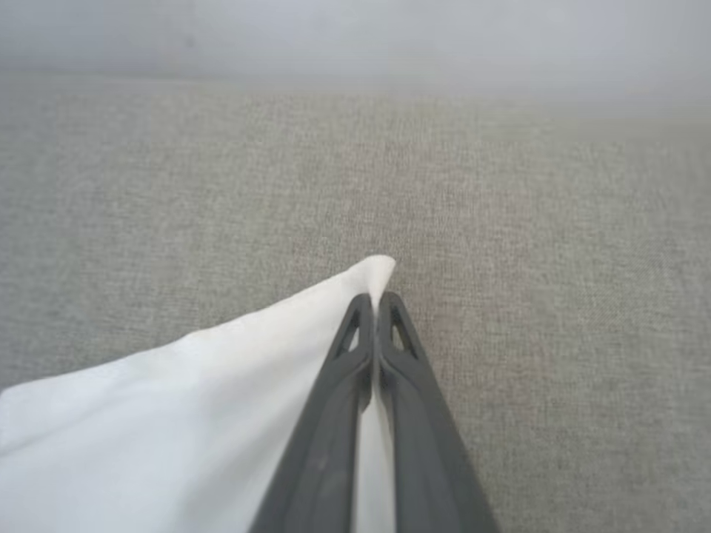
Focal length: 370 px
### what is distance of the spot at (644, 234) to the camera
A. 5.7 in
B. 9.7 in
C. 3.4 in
A. 5.7 in

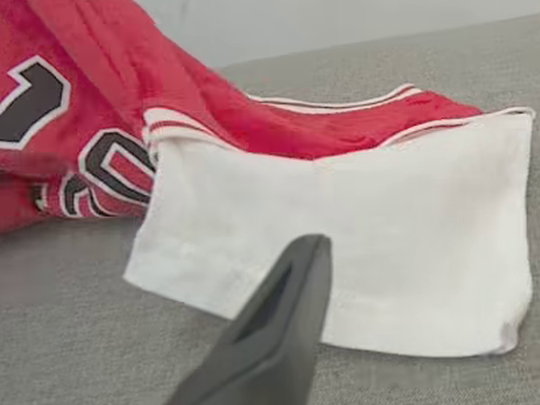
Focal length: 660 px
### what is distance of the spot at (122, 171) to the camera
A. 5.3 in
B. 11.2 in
B. 11.2 in

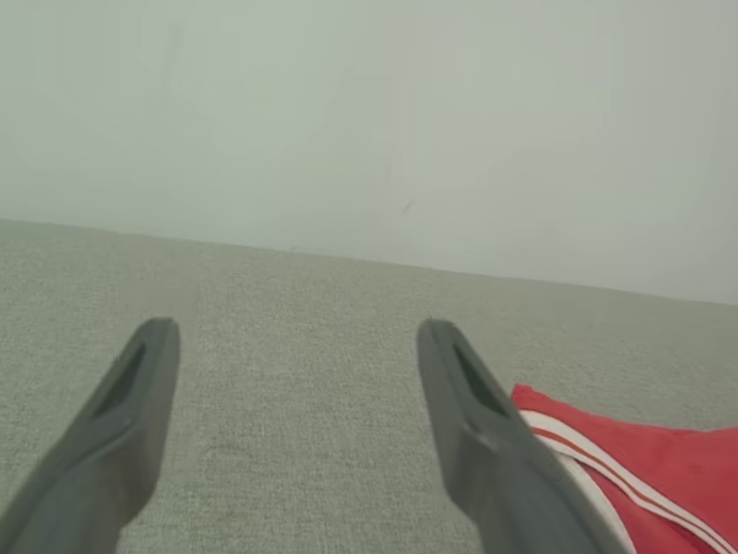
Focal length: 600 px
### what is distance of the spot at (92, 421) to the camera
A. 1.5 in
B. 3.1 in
B. 3.1 in

